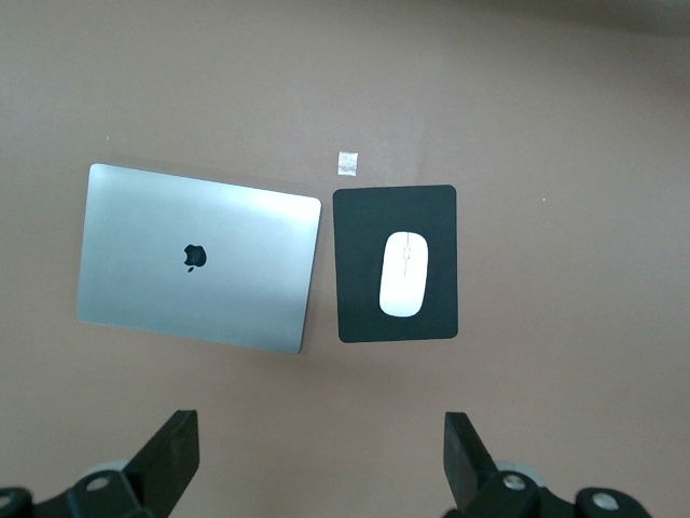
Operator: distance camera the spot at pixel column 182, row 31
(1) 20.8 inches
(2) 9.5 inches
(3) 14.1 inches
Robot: 1
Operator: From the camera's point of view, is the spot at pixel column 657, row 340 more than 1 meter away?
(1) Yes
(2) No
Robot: 2
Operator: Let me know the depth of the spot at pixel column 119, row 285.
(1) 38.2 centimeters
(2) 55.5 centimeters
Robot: 2
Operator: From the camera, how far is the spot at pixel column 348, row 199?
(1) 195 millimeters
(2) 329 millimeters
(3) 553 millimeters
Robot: 3
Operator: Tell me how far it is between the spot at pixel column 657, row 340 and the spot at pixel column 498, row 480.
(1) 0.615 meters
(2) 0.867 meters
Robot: 1
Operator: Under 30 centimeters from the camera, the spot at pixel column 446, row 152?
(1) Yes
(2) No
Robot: 2
